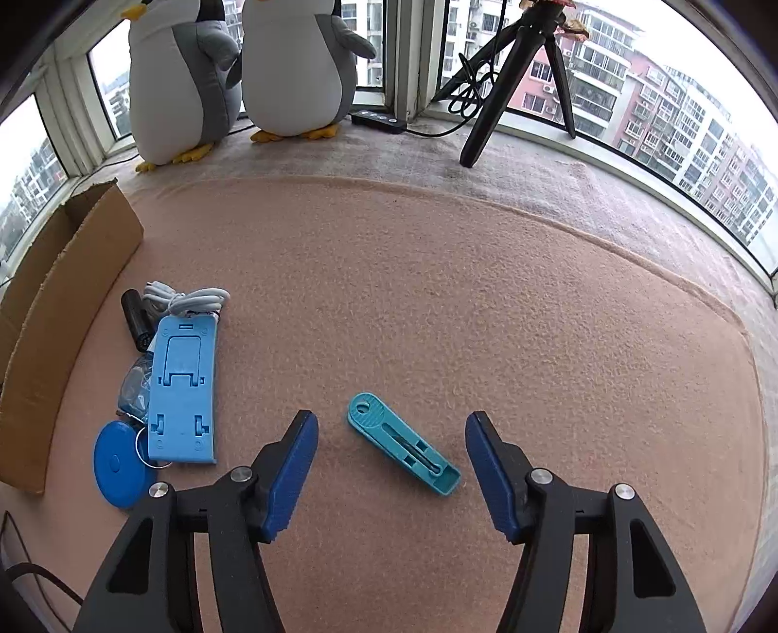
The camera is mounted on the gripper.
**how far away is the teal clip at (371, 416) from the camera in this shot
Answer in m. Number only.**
0.107

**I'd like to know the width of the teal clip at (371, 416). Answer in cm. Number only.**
1.3

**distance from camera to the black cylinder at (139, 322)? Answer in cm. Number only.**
13.7

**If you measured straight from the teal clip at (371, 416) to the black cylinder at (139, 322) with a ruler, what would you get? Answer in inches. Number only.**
6.1

